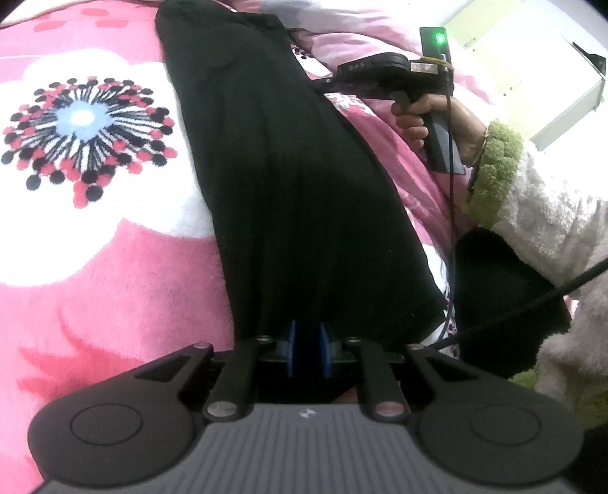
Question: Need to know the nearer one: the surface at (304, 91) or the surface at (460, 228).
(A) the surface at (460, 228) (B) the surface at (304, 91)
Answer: (B) the surface at (304, 91)

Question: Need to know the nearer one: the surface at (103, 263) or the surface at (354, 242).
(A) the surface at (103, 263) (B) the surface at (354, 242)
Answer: (A) the surface at (103, 263)

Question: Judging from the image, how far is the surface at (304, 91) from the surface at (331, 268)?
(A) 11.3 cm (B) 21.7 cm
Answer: (B) 21.7 cm

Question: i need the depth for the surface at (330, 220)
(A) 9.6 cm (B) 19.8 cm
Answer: (B) 19.8 cm

